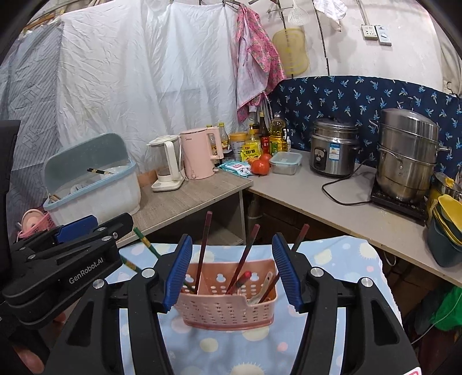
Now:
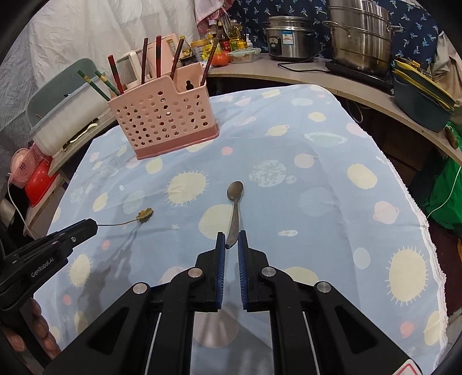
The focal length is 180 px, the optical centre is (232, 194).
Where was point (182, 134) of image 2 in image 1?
[240, 323]
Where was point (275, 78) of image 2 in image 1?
[321, 219]
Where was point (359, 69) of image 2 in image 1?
[399, 199]
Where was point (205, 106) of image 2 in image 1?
[270, 309]
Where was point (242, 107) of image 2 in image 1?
hidden
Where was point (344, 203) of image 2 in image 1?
out of view
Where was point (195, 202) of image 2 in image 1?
out of view
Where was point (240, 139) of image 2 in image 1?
[294, 333]
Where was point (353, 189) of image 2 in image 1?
out of view
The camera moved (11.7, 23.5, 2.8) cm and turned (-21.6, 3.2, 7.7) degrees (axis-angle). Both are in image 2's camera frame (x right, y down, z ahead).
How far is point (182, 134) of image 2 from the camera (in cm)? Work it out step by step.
Match in image 1: (240, 323)
Lens distortion: too large to triangulate
Estimated depth: about 31.5 cm
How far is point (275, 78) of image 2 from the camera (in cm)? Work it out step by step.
Match in image 1: (321, 219)
Lens distortion: too large to triangulate
Estimated depth: about 50.0 cm
